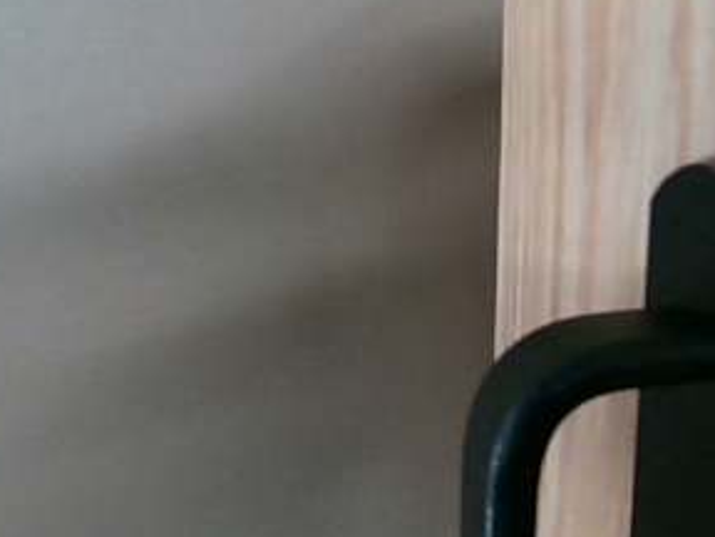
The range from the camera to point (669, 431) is 0.16 m.
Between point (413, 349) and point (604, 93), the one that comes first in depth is point (604, 93).
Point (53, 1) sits 0.33 m from the camera.
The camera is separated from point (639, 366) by 0.14 m.
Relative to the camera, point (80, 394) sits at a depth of 0.37 m.
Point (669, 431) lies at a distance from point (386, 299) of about 0.23 m.
